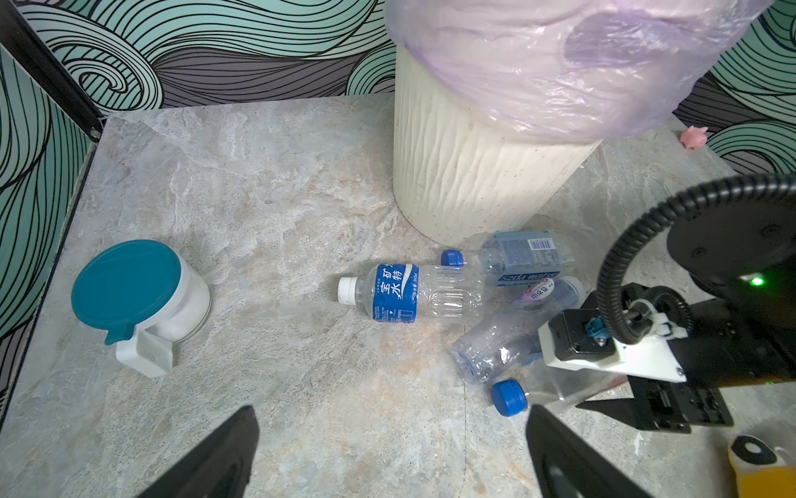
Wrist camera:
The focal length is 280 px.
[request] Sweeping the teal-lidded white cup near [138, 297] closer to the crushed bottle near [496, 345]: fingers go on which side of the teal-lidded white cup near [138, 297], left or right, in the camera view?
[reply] Left.
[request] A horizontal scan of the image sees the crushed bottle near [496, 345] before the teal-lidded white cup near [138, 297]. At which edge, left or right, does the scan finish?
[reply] Left.
